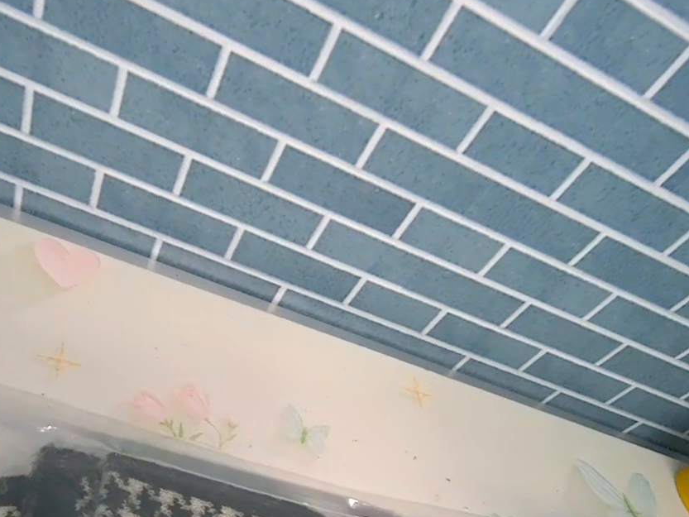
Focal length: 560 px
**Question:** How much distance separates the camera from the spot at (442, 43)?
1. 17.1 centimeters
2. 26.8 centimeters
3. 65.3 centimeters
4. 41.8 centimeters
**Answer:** 4.

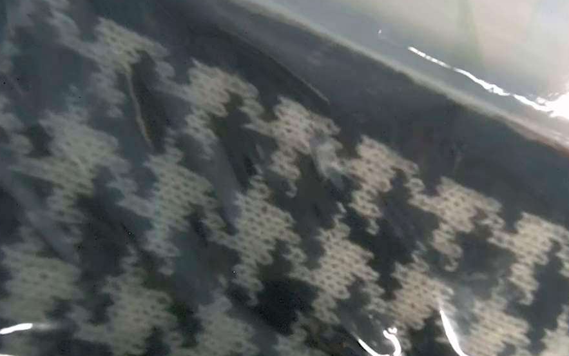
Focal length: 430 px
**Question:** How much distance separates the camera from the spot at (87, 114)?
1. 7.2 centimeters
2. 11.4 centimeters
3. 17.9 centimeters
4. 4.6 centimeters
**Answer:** 2.

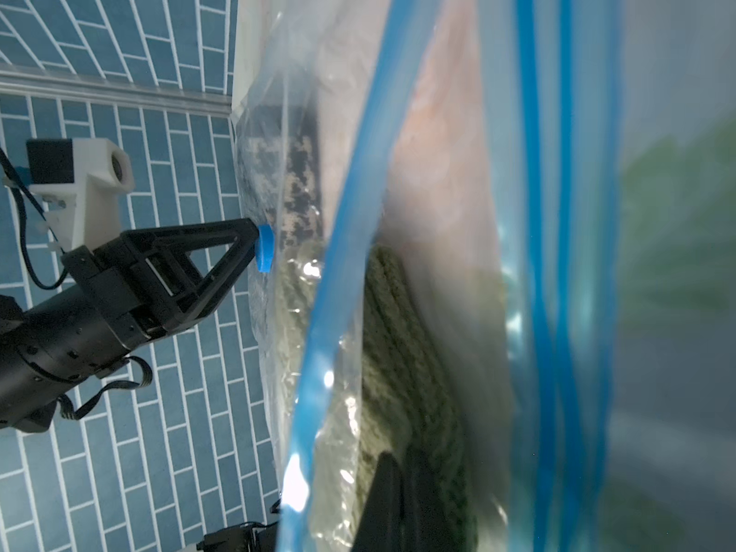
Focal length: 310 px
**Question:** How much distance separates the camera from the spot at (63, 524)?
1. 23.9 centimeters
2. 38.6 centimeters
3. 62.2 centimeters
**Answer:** 3.

